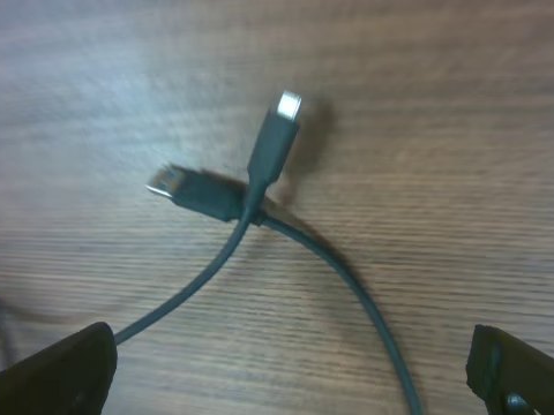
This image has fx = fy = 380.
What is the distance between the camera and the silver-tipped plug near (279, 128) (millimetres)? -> It's 128 mm away.
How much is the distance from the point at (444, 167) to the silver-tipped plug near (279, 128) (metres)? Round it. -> Just about 0.06 m.
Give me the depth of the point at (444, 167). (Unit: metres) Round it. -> Depth: 0.13 m.
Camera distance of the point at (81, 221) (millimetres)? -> 176 mm or so.
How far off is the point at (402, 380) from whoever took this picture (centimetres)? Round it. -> Roughly 15 cm from the viewpoint.
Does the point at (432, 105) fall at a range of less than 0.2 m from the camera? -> yes
